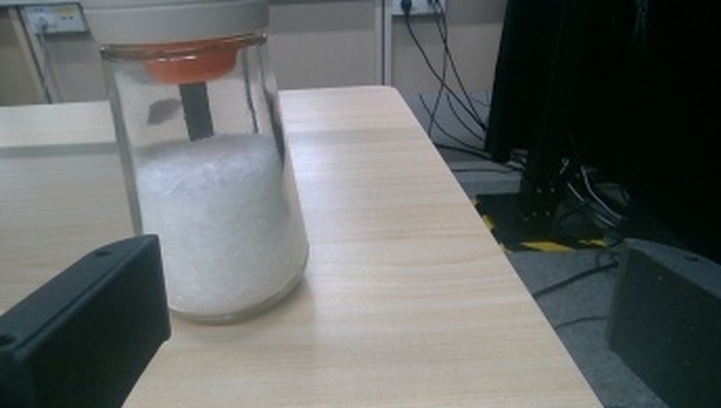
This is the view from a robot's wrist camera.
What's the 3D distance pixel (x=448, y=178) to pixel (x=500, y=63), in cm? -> 109.3
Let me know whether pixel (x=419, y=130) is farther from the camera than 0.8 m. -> No
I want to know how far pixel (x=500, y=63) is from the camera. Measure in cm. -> 129.2
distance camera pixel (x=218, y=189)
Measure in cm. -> 16.0
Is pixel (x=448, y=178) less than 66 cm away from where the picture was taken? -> Yes
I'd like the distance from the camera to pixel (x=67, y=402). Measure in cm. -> 6.1
